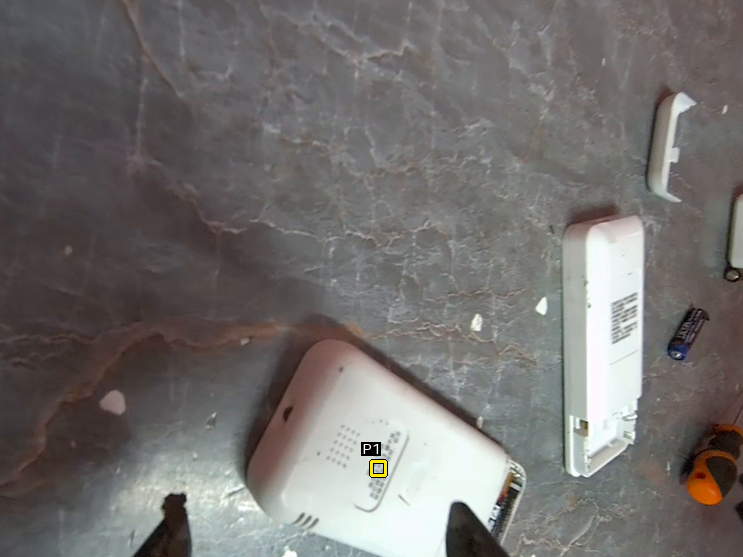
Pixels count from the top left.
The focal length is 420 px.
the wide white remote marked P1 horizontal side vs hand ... right
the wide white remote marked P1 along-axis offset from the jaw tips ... 40 millimeters
